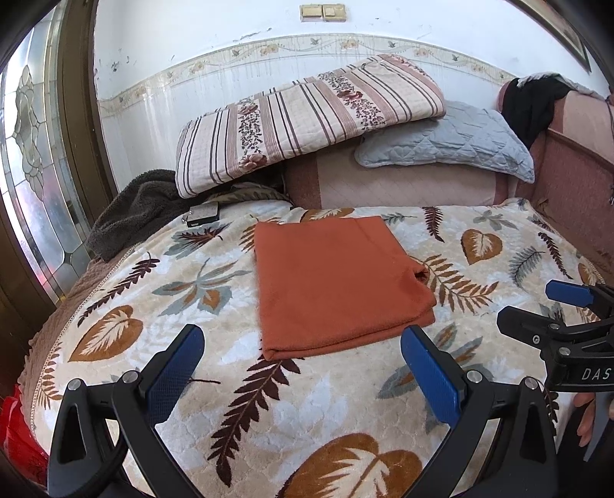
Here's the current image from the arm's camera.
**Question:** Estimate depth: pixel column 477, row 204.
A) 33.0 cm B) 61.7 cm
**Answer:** B)

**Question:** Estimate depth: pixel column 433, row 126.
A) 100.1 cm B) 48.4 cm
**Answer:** B)

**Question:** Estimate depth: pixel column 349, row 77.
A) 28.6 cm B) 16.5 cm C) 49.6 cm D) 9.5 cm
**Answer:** C)

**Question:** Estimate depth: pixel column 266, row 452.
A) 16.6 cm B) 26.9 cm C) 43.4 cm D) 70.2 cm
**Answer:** A)

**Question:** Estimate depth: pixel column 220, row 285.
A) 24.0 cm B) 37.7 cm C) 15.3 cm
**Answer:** B)

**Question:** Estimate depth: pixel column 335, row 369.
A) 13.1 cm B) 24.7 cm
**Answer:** B)

